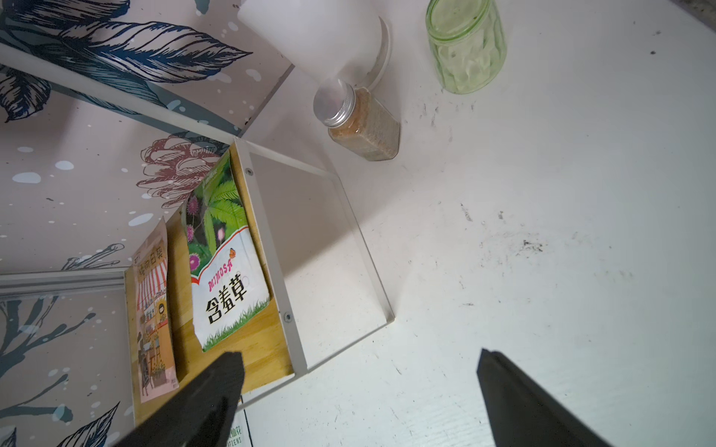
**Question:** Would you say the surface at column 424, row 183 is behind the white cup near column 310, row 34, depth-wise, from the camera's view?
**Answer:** Yes.

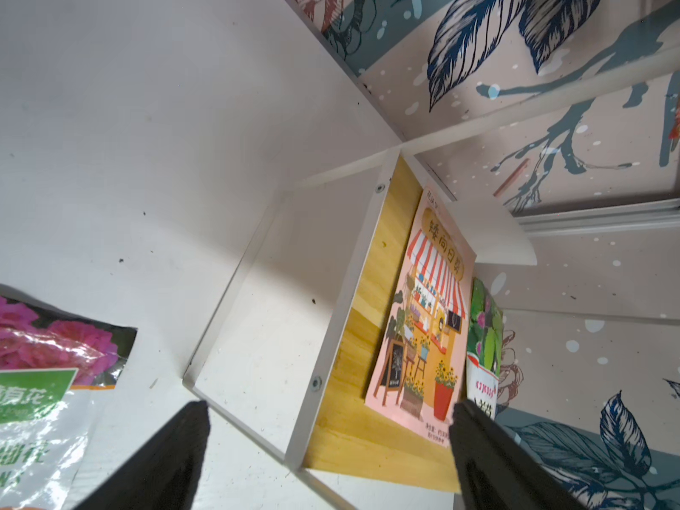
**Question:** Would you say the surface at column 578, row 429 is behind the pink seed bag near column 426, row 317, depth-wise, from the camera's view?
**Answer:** Yes.

